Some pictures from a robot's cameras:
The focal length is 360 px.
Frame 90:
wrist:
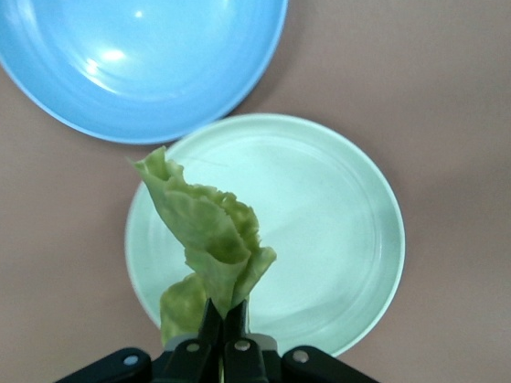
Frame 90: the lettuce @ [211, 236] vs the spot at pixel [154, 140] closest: lettuce @ [211, 236]
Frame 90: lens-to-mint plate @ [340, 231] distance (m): 0.268
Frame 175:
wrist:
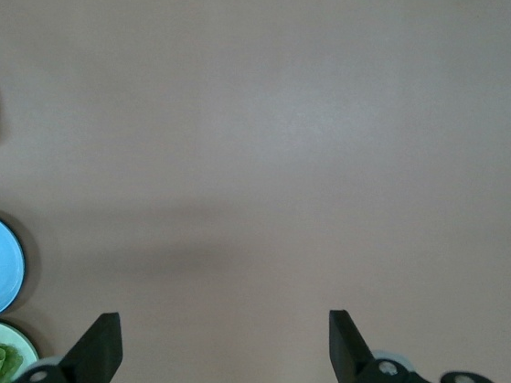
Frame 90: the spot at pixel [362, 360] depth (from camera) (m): 0.316
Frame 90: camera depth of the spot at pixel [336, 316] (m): 0.276
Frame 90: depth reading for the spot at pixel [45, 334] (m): 0.320
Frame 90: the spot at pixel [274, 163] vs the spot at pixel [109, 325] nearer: spot at pixel [274, 163]
